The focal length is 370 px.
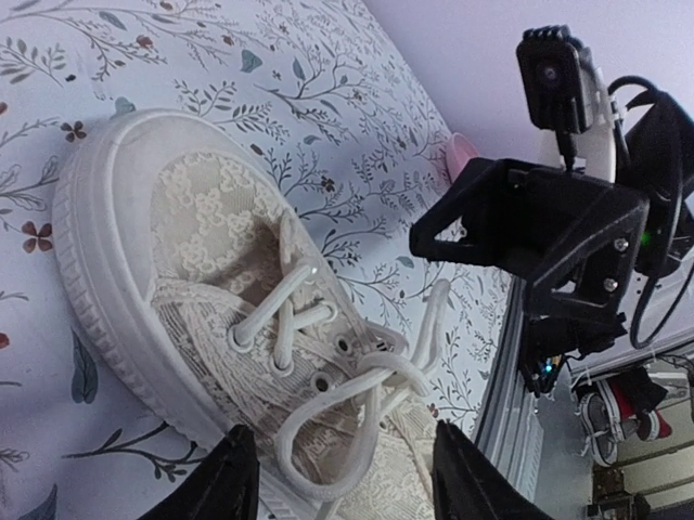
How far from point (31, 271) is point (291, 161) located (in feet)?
0.57

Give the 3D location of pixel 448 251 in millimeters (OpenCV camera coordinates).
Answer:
(56, -2, 194)

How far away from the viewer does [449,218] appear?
18.1cm

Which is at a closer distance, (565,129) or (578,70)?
(578,70)

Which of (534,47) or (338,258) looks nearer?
(534,47)

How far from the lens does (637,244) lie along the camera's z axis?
0.449 ft

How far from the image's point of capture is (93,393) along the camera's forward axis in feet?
0.34

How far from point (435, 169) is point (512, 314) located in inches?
9.00

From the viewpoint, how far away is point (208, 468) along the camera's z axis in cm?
6.8

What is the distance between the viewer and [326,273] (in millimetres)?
154

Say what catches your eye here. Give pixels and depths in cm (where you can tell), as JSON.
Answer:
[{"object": "laces", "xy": [358, 379]}, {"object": "shoe", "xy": [206, 271], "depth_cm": 11.8}]

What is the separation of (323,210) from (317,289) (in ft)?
0.37

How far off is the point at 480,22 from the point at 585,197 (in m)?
0.58

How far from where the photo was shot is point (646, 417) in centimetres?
54.8

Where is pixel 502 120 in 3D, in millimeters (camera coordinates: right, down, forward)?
(289, -245, 603)

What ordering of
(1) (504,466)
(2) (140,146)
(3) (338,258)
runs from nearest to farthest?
(2) (140,146), (3) (338,258), (1) (504,466)

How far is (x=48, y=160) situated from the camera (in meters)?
0.12

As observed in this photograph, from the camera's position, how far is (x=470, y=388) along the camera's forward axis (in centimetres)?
30.8
